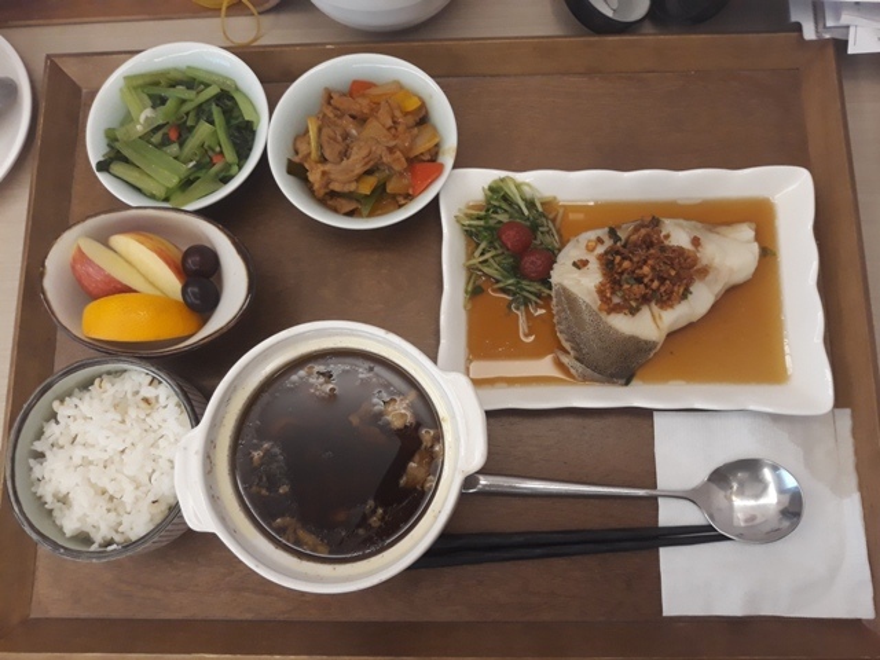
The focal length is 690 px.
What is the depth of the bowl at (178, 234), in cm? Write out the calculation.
Opposite edges: (40, 285), (252, 285)
Actual size across the view ≈ 13.2 cm
Size in pixels = 252 - 40 = 212 px
Depth = focal length · actual size / size in pixels = 690 · 13.2 / 212 = 43.0 cm
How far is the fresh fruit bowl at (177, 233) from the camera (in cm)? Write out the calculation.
Opposite edges: (40, 285), (252, 286)
Actual size across the view ≈ 13.2 cm
Size in pixels = √((252 - 40)² + (286 - 285)²) = 212 px
Depth = focal length · actual size / size in pixels = 690 · 13.2 / 212 = 43.0 cm
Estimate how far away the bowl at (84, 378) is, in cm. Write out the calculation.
Opposite edges: (105, 358), (105, 560)
Actual size across the view ≈ 11.8 cm
Size in pixels = 560 - 358 = 202 px
Depth = focal length · actual size / size in pixels = 690 · 11.8 / 202 = 40.3 cm
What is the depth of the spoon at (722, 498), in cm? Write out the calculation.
Opposite edges: (461, 490), (802, 490)
Actual size across the view ≈ 20.3 cm
Size in pixels = 802 - 461 = 341 px
Depth = focal length · actual size / size in pixels = 690 · 20.3 / 341 = 41.1 cm
